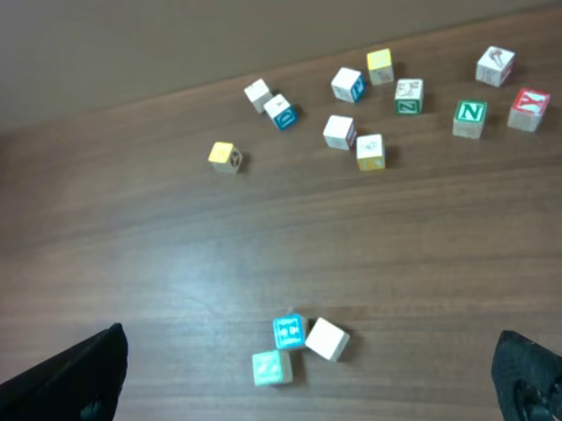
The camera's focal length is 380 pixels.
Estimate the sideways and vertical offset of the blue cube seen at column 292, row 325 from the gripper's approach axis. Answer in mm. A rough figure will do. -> left 20 and down 195
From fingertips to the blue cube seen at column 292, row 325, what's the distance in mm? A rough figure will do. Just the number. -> 302
